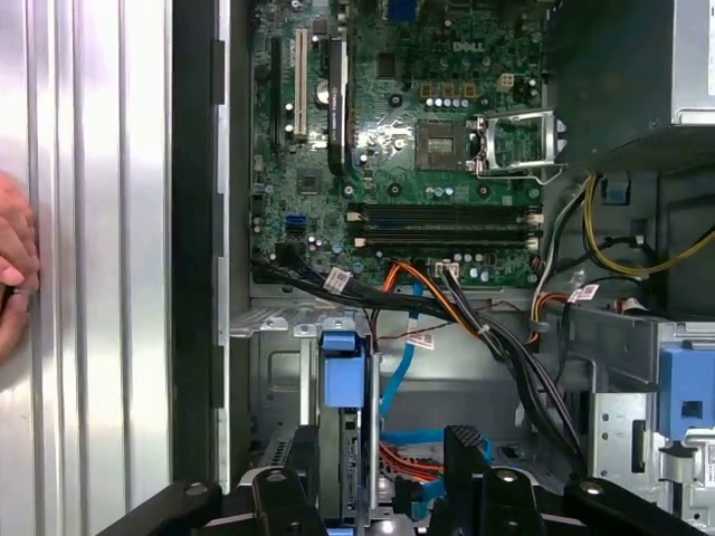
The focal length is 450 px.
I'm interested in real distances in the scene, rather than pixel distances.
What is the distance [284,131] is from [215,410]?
9.34 inches

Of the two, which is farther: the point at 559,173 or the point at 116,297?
the point at 116,297

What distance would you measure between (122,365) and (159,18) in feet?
1.015

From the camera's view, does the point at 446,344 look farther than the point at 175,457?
Yes

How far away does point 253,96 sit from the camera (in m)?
0.372

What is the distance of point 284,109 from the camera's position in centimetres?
36.5

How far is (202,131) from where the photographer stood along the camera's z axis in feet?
0.706

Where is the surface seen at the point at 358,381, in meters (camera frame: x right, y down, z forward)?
(0.002, 0.058, 0.236)

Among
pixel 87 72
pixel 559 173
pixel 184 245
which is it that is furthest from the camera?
pixel 87 72

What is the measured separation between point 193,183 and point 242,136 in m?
0.147

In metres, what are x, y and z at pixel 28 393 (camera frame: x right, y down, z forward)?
(-0.292, 0.108, 0.393)

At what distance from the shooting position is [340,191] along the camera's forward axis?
0.374 metres

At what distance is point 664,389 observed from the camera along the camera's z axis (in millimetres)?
230

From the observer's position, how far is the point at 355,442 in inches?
9.61

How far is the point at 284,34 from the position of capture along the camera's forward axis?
0.369 metres

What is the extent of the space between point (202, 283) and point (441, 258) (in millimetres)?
211

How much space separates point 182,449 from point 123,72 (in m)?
0.336

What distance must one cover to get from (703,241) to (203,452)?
13.96 inches

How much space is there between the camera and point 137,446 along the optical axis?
0.395 meters

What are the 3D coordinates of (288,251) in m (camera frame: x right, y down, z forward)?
(-0.048, -0.016, 0.327)

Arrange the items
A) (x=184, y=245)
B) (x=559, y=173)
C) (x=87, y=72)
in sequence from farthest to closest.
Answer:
(x=87, y=72) → (x=559, y=173) → (x=184, y=245)

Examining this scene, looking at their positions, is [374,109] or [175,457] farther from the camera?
[374,109]

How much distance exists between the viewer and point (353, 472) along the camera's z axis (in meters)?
0.243
